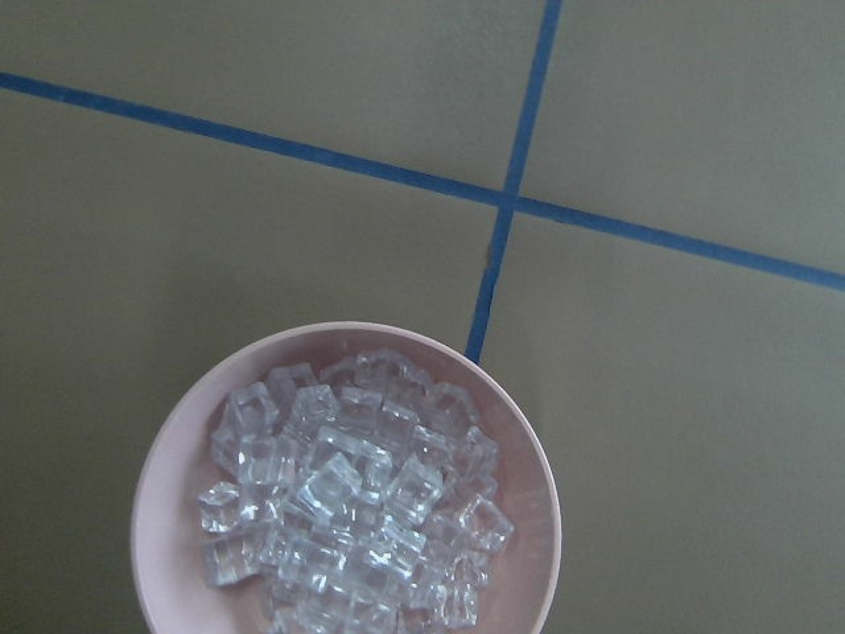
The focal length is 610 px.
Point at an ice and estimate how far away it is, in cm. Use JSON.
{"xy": [221, 501], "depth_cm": 32.9}
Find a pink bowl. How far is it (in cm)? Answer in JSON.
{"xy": [177, 601], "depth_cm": 30.3}
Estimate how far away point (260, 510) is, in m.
0.32
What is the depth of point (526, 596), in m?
0.31
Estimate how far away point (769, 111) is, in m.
0.40
